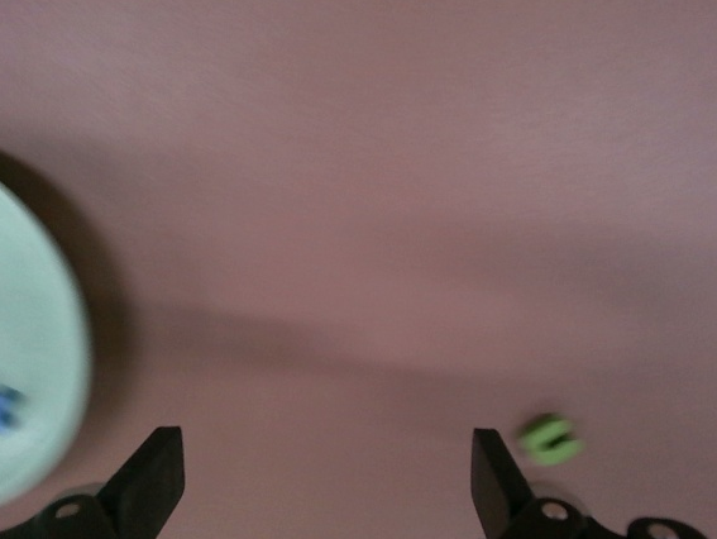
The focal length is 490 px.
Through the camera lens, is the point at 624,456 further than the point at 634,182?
Yes

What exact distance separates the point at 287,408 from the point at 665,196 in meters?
0.223

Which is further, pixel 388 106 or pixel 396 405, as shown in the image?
pixel 396 405

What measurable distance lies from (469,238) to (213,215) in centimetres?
12.9

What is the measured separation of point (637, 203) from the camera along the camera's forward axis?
0.242 meters

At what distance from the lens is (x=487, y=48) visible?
0.745ft

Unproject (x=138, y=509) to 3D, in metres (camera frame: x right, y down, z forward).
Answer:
(-0.055, 0.060, 0.121)

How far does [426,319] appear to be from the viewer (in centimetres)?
25.6

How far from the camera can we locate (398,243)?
24.7cm

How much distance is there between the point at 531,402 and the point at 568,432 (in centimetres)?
2.6

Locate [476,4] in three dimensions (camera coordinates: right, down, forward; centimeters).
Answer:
(5.4, -12.1, 22.3)

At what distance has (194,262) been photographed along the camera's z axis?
249mm

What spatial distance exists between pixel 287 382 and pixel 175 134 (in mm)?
138

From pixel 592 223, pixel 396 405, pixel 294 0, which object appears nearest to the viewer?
pixel 294 0

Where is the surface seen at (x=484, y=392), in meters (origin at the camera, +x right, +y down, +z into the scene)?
(0.068, 0.067, 0.265)

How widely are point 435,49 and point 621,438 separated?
0.752 feet

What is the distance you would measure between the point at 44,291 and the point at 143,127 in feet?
0.319

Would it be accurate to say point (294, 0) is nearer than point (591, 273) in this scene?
Yes

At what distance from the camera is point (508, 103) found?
9.15 inches

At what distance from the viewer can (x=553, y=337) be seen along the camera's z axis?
0.846ft

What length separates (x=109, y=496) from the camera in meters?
0.115

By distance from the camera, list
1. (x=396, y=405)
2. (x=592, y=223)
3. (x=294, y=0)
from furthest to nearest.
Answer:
(x=396, y=405) > (x=592, y=223) > (x=294, y=0)

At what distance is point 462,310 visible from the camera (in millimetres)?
255
